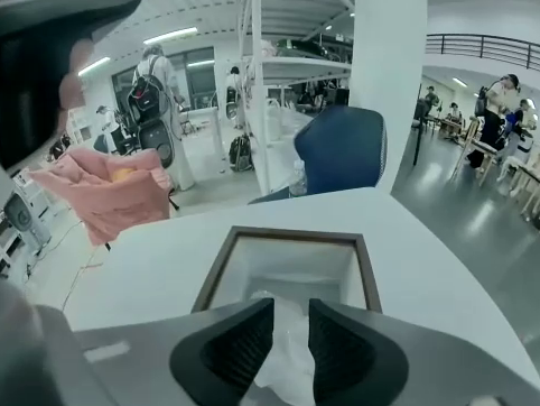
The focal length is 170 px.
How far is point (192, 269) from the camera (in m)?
0.23
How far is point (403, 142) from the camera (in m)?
0.74
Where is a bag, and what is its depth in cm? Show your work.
Location: (240, 151)
Edges: (238, 137), (241, 171)
Size in the image = √((241 - 238)² + (171 - 137)²) = 34 px
Physical size ≈ 41.6 cm
Depth = focal length · physical size / size in the image = 170 · 41.6 / 34 = 208.0 cm
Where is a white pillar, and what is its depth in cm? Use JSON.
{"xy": [397, 77], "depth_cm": 55.1}
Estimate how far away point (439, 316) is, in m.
0.16
